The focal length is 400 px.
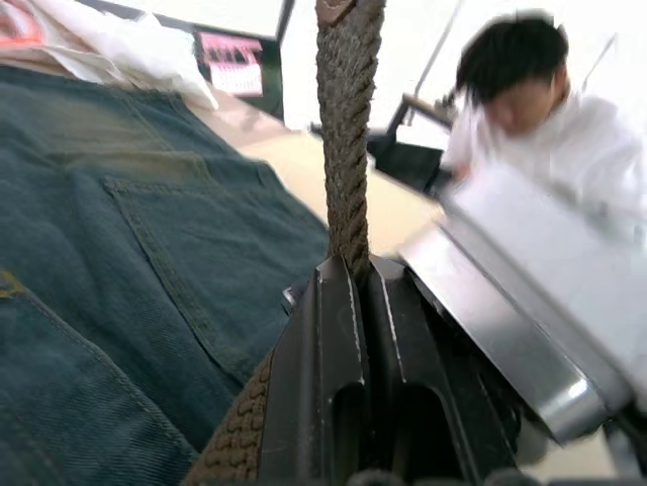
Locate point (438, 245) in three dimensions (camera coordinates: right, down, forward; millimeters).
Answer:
(22, 1, 74)

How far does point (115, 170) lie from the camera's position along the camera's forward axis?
0.970ft

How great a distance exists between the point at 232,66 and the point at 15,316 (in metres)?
0.91

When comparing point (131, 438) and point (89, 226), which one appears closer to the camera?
point (131, 438)

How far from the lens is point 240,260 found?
0.27m

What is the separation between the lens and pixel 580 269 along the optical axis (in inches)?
2.53

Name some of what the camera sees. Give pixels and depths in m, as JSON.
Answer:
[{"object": "person", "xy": [526, 91], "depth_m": 0.806}, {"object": "braided belt", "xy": [349, 120], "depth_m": 0.079}]

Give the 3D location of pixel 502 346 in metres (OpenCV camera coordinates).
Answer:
(0.030, 0.017, 0.063)

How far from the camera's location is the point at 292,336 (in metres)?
0.07

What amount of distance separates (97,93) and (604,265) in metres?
0.46

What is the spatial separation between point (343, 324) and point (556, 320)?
0.113 feet

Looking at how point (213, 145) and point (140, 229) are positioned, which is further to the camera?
point (213, 145)

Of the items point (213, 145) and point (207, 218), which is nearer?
point (207, 218)

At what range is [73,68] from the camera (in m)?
0.42

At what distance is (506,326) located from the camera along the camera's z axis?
6.4cm

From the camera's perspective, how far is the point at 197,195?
31.9 centimetres

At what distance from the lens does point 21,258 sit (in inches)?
7.48

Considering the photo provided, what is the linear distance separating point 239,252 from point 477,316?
0.23 m
